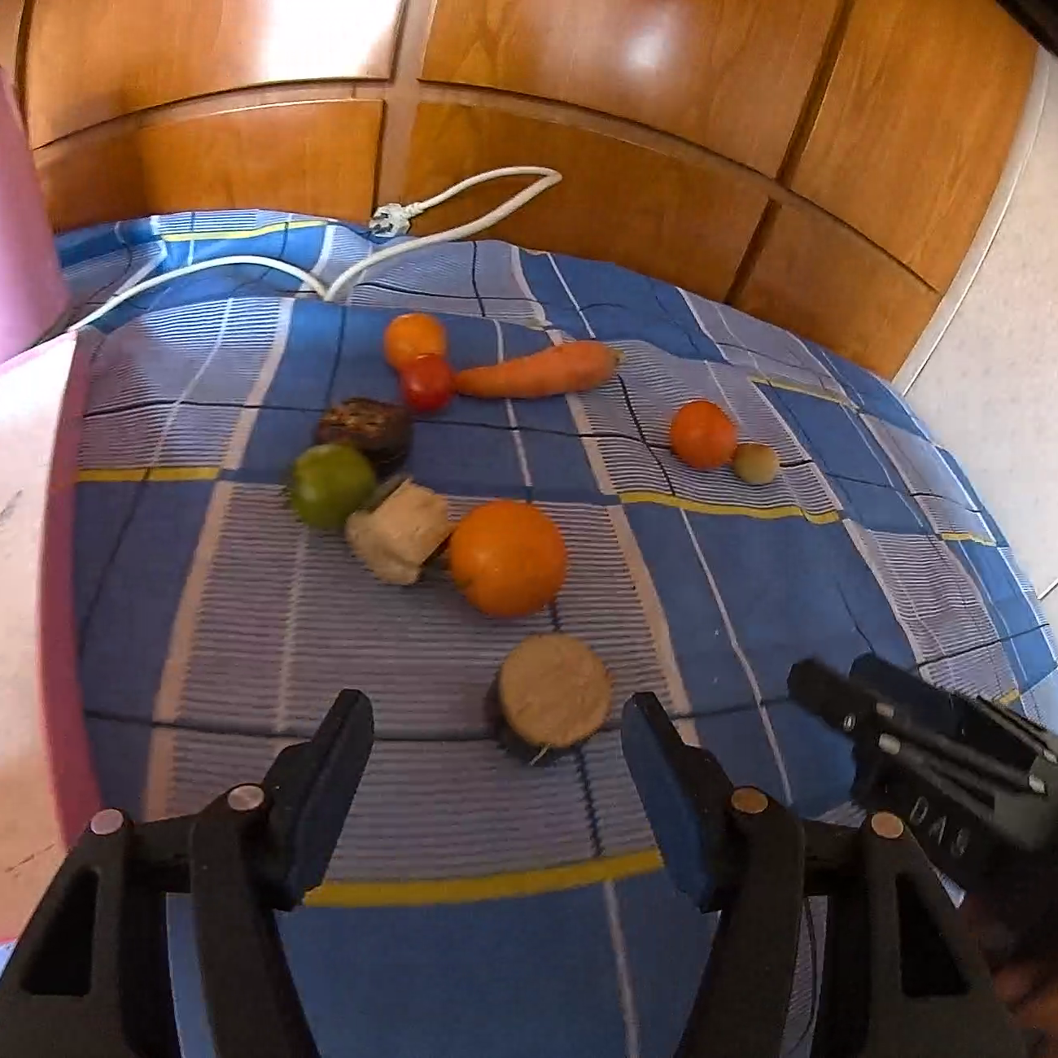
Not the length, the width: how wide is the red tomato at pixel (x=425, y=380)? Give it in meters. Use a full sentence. The breadth of the red tomato at pixel (x=425, y=380) is about 0.025 m.
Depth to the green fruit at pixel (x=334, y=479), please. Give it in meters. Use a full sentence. The green fruit at pixel (x=334, y=479) lies at roughly 0.167 m from the camera.
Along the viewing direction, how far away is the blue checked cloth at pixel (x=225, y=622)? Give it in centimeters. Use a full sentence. Along the camera's viewing axis, the blue checked cloth at pixel (x=225, y=622) is 15.0 cm out.
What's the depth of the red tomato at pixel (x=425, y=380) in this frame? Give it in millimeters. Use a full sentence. From the viewpoint of this photo, the red tomato at pixel (x=425, y=380) is 226 mm away.
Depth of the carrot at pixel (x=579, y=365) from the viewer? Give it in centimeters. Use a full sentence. From the lens, the carrot at pixel (x=579, y=365) is about 25.9 cm away.
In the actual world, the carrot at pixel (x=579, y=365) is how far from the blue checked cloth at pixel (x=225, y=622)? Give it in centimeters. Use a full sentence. The estimated distance from the blue checked cloth at pixel (x=225, y=622) to the carrot at pixel (x=579, y=365) is 21.8 cm.
